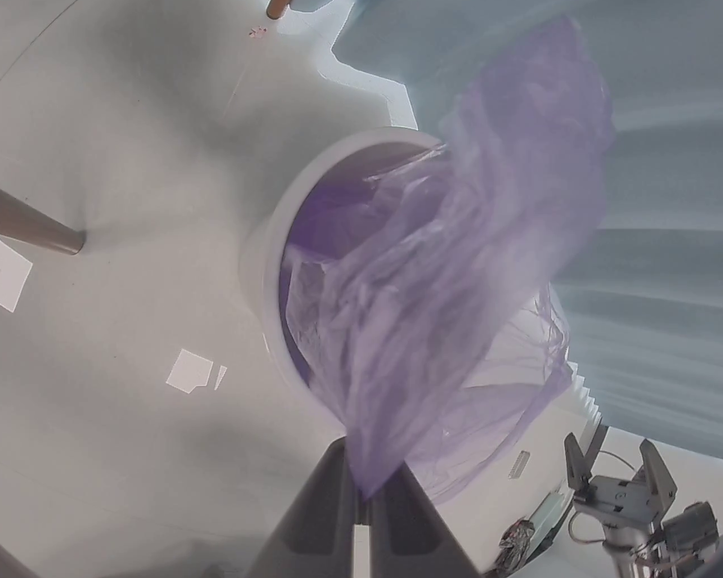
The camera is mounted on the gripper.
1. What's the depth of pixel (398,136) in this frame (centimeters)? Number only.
18.8
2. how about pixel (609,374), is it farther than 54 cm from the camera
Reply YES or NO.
YES
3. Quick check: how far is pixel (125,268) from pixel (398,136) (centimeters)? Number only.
33.6
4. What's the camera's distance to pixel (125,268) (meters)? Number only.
0.290
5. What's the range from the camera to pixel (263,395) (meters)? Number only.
0.395
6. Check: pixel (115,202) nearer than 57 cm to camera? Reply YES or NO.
YES
